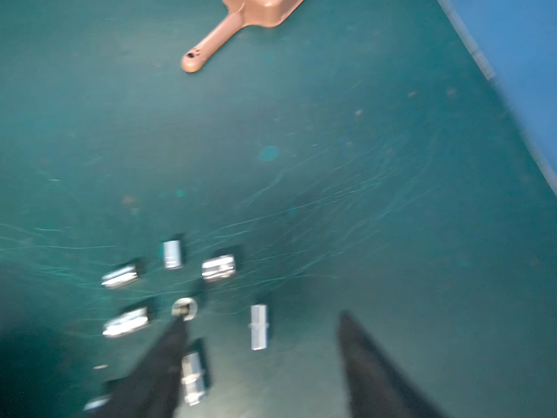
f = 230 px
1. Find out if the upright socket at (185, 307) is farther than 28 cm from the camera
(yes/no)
no
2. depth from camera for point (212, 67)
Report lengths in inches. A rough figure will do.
10 in
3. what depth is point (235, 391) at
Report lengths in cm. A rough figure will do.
16 cm
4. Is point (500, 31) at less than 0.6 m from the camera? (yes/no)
yes
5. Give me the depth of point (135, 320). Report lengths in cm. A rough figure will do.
16 cm
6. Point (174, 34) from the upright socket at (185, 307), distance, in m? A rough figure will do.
0.29 m
